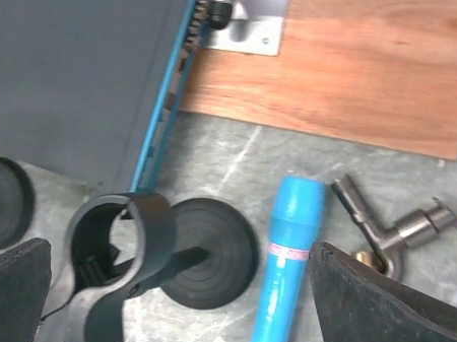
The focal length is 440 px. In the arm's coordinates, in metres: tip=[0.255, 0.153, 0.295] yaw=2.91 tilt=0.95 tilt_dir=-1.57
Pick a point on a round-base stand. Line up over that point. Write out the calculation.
Round-base stand: at (214, 250)
Spot straight below the gripper: (279, 226)
Gap right in the image ~ -0.063 m
Gap up in the image ~ -0.023 m
Image right, in the arm's axes = (cos(yaw), sin(yaw)) = (cos(2.91), sin(2.91)) = (-0.973, 0.230)
Image up, in the arm's axes = (-sin(yaw), cos(yaw)) = (-0.230, -0.973)
Move = gap right * image right + gap up * image up = -0.063 * (-0.973, 0.230) + (-0.023) * (-0.230, -0.973) = (0.067, 0.008) m
New position = tip + move = (0.255, 0.153) + (0.067, 0.008) = (0.322, 0.161) m
Length of the move = sqrt(0.067**2 + 0.008**2) = 0.067 m
Lined up before the move (within 0.02 m)? 0.067 >= 0.02, so no
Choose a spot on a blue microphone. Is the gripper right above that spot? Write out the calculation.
Blue microphone: at (278, 285)
Spot straight below the gripper: (279, 226)
Gap right in the image ~ -0.001 m
Gap up in the image ~ -0.053 m
Image right, in the arm's axes = (cos(yaw), sin(yaw)) = (cos(2.91), sin(2.91)) = (-0.973, 0.230)
Image up, in the arm's axes = (-sin(yaw), cos(yaw)) = (-0.230, -0.973)
Move = gap right * image right + gap up * image up = -0.001 * (-0.973, 0.230) + (-0.053) * (-0.230, -0.973) = (0.013, 0.051) m
New position = tip + move = (0.255, 0.153) + (0.013, 0.051) = (0.268, 0.204) m
Length of the move = sqrt(0.013**2 + 0.051**2) = 0.053 m
Lined up (within 0.02 m)? 0.053 >= 0.02, so no
